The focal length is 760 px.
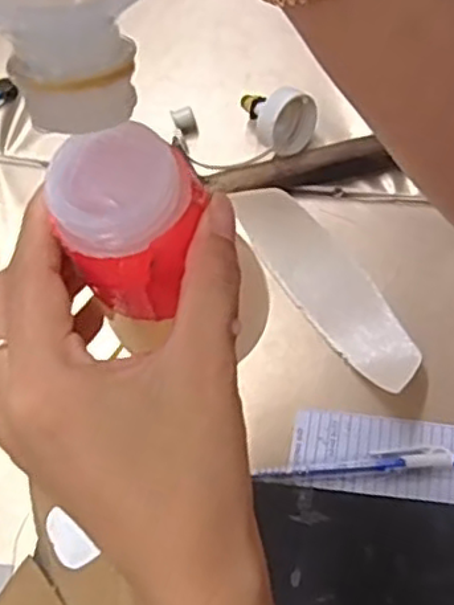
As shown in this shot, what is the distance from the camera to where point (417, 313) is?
1.547 ft

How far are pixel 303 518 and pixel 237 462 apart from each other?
0.184 metres

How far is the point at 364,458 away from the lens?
17.07 inches

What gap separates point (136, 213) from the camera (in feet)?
0.785

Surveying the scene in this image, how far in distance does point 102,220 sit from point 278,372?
0.822 feet

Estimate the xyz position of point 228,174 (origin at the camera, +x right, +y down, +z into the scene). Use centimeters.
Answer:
(0.2, -8.5, 50.5)

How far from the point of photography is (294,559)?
398 mm

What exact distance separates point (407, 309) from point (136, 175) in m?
0.273

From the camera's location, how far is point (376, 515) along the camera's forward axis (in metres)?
0.402

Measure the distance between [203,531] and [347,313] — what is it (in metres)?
0.264

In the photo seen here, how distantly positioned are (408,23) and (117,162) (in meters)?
0.107

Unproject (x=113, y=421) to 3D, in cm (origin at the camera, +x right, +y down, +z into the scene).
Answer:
(-3.2, 3.5, 23.0)

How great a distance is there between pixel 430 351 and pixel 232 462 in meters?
0.258

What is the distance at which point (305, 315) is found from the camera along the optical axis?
18.74 inches

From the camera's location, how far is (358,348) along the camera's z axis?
1.505 ft

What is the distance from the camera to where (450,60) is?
0.257m

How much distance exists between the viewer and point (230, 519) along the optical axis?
234 millimetres

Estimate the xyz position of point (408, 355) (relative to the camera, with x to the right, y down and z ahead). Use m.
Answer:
(0.109, 0.032, 0.443)
